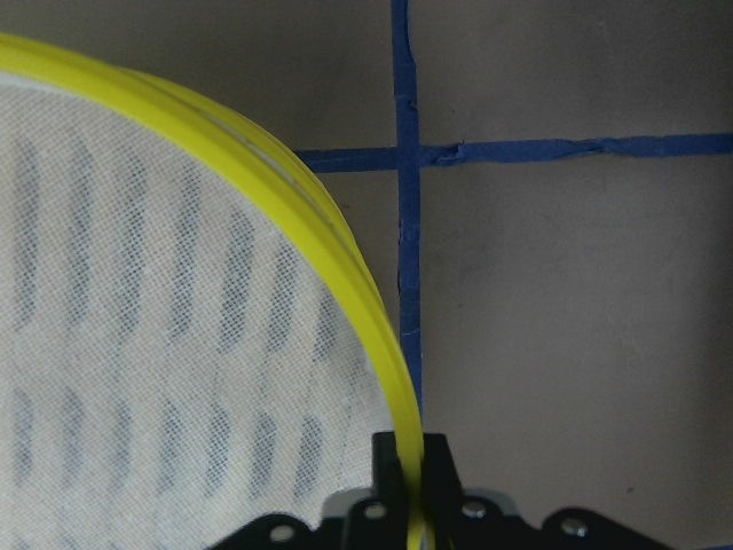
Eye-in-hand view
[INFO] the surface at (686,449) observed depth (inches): 11.5
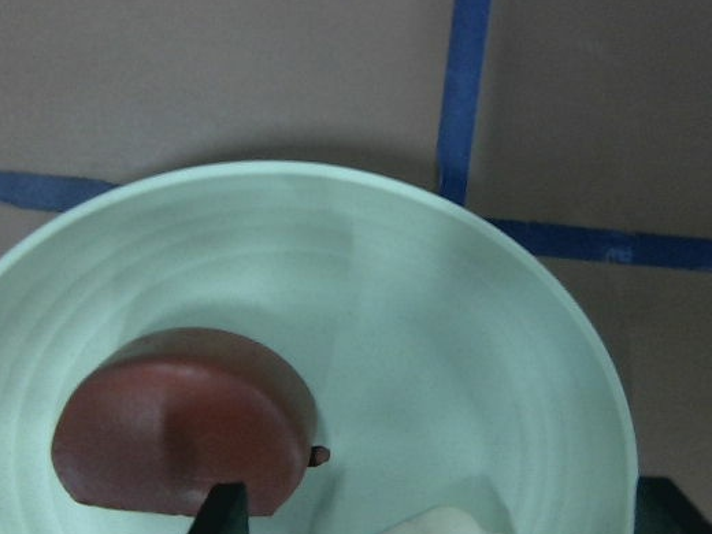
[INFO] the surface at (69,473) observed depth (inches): 6.1
